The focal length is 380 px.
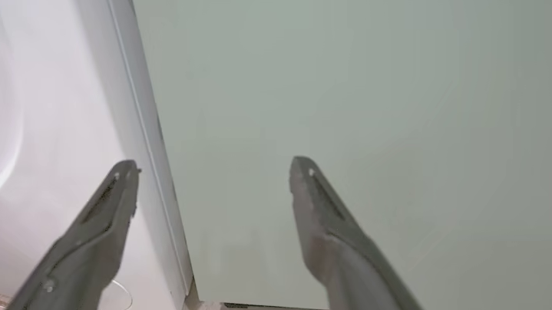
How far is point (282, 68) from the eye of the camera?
0.274 m

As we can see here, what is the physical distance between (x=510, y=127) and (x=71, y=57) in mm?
341

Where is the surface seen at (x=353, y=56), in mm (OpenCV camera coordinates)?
(54, -69, 270)

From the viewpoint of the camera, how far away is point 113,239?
0.077 meters

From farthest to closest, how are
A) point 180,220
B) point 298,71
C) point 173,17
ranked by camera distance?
point 180,220, point 298,71, point 173,17

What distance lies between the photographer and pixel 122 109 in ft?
0.980

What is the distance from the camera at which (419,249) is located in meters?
0.412

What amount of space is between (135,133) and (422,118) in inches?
9.33

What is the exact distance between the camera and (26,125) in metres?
0.300

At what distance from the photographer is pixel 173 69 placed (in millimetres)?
272

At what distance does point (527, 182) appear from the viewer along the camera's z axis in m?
0.352

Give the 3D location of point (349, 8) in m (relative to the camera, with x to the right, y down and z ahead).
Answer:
(0.049, -0.096, 0.247)

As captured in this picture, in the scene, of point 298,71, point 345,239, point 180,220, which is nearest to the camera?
point 345,239

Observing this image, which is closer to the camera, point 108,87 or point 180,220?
point 108,87

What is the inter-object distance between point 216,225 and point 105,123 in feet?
0.523

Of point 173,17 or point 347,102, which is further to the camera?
point 347,102

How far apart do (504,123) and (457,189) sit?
0.072m

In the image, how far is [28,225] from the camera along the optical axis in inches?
15.64

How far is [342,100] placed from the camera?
29.4 centimetres

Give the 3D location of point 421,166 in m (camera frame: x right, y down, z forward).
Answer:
(0.119, 0.008, 0.339)

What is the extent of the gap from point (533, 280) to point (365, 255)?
0.450 m

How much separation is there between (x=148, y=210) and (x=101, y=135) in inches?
4.24

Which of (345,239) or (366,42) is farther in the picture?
(366,42)
